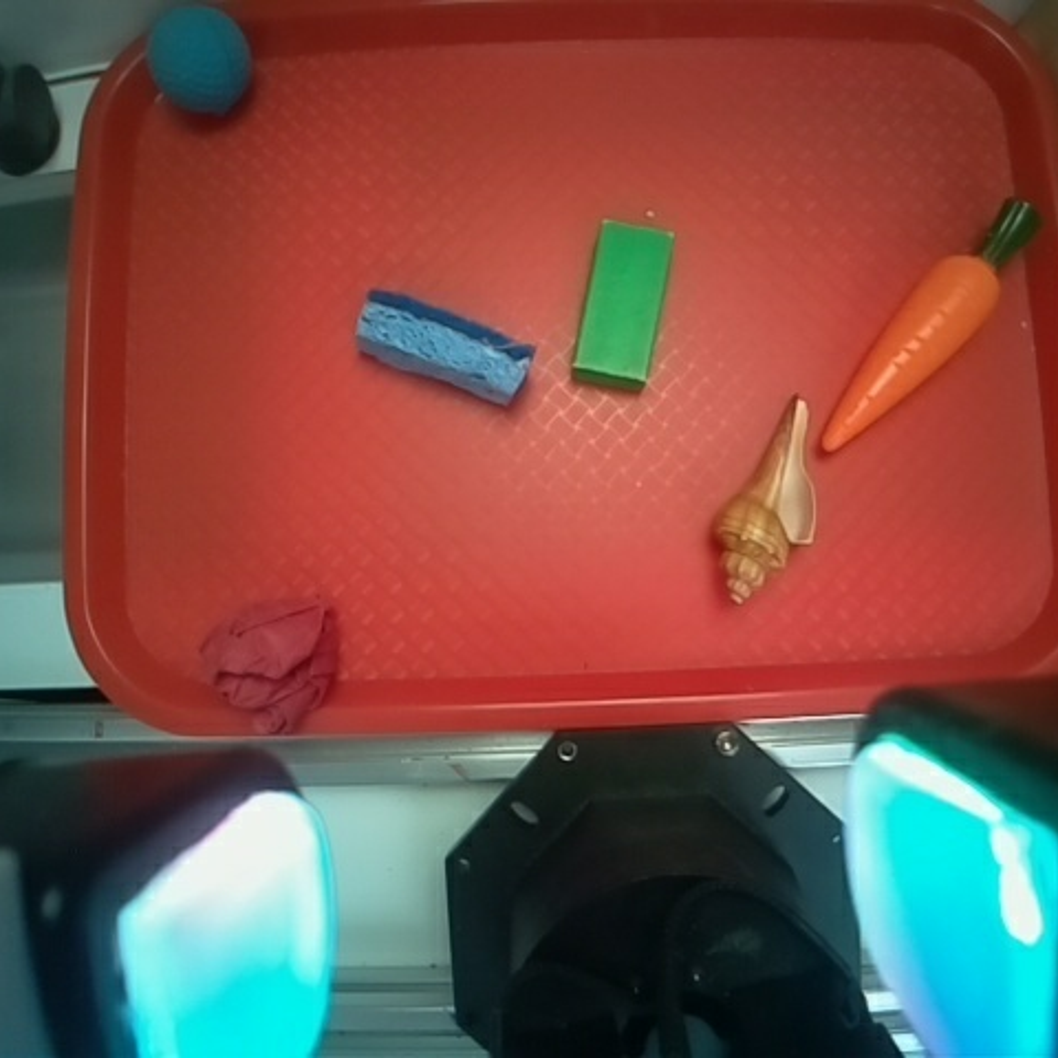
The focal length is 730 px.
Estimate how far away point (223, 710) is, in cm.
27.8
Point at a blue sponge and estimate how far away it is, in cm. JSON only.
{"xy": [444, 347], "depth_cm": 27.9}
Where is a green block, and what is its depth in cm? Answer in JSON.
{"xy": [624, 303], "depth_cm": 28.6}
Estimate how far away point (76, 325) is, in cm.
28.1
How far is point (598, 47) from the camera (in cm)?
30.8
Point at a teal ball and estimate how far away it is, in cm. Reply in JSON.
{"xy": [201, 56], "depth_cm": 27.5}
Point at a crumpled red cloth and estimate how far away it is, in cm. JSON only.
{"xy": [272, 657], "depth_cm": 26.5}
